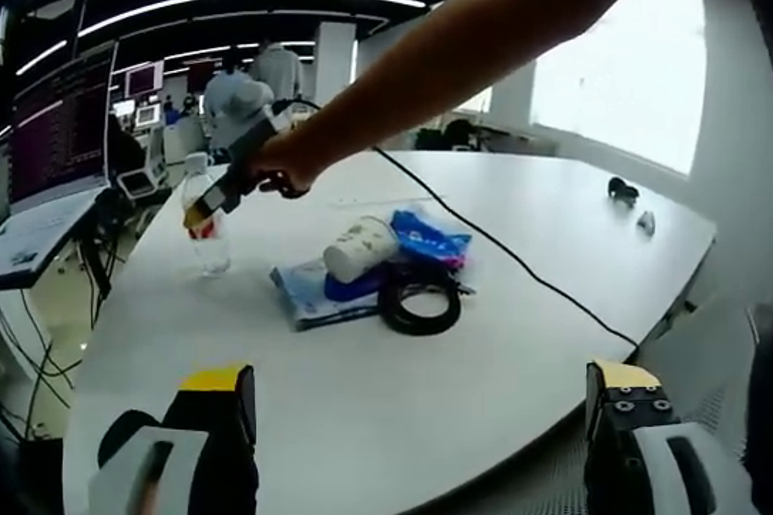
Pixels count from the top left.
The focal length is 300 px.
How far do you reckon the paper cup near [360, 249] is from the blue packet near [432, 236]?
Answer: ~138 mm.
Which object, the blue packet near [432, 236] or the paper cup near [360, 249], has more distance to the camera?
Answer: The blue packet.
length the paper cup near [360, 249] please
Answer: ~100 mm.
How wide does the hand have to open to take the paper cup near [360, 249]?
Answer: ~58 mm.
